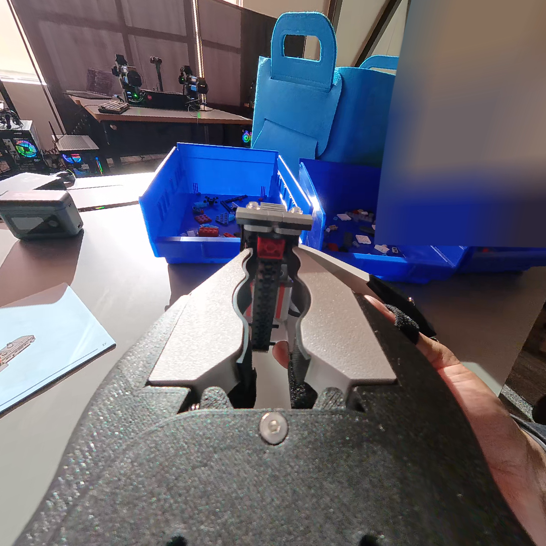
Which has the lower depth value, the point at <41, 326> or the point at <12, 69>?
The point at <41, 326> is in front.
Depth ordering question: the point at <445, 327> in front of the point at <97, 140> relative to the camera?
Yes.
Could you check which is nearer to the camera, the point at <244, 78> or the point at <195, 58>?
It's the point at <195, 58>.
